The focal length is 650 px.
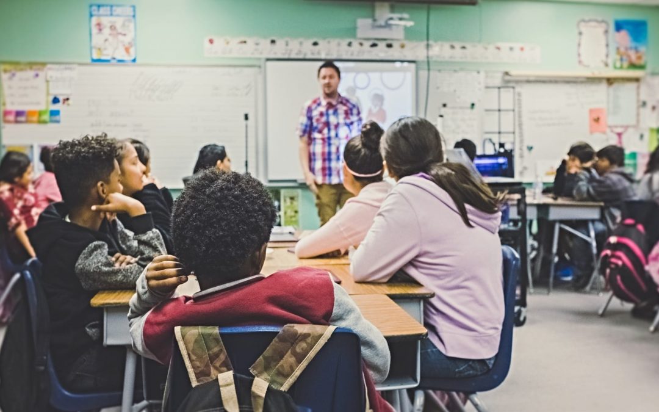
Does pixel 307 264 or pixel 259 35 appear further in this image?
pixel 259 35

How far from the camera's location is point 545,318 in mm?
4555

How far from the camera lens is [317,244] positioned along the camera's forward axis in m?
2.50

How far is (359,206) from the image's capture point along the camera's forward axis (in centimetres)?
246

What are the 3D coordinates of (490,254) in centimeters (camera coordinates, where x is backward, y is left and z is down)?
(-200, -49, 15)

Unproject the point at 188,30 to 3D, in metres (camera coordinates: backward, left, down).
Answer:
(-5.93, 1.28, -1.60)

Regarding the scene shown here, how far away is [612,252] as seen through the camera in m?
4.29

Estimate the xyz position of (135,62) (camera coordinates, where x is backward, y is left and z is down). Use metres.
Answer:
(-5.82, 1.73, -1.28)

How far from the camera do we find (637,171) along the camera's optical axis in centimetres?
685

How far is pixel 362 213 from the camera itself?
8.07 feet

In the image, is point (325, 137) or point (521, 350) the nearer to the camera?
point (521, 350)

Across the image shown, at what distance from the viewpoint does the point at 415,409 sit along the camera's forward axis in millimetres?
2166

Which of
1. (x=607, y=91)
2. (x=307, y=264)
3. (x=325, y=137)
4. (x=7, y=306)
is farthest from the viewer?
(x=607, y=91)

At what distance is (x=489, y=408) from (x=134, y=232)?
1727 millimetres

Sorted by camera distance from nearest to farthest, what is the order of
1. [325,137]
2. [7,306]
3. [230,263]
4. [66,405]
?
[230,263] < [66,405] < [7,306] < [325,137]

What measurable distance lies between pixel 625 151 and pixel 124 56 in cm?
509

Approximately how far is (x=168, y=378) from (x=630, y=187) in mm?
5004

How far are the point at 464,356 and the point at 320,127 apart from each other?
12.0ft

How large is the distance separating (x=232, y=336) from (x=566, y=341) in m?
3.39

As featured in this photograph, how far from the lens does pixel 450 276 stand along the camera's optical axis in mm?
1993

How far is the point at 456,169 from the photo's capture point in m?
2.06

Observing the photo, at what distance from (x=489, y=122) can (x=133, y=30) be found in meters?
3.49

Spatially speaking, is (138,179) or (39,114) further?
(39,114)
